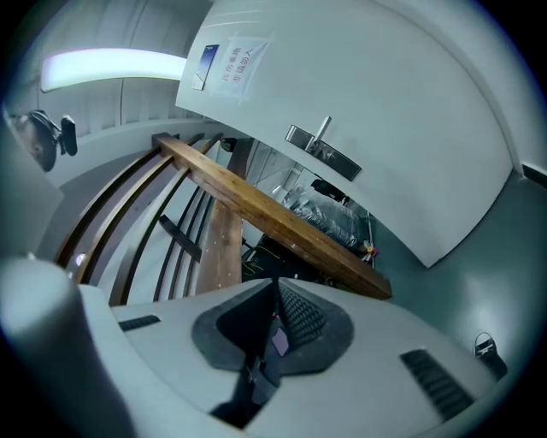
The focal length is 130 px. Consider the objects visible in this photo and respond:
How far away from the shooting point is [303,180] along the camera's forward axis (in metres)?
4.83

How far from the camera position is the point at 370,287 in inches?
27.11

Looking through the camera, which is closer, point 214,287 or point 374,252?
point 214,287

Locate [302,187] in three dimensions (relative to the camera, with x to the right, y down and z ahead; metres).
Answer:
(0.312, -0.340, 1.441)

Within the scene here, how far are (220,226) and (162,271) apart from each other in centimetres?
156.4

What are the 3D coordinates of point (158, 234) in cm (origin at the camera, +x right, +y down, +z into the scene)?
(-187.9, 28.1, 166.4)

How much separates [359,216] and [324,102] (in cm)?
149.5

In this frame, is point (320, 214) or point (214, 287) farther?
point (320, 214)

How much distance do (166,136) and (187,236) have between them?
150.8 cm

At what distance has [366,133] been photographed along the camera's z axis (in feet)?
1.27

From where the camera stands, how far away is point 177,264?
5.082 feet

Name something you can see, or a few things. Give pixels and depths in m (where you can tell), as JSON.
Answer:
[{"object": "key", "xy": [278, 340]}, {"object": "lock plate", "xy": [323, 152], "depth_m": 0.489}]

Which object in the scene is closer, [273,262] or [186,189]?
[273,262]

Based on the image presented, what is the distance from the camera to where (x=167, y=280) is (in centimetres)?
136.2

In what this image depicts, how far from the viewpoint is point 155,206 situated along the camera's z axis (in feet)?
1.62

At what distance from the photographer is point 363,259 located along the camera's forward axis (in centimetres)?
111.0

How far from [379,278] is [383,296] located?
0.14 meters

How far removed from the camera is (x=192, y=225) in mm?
2052
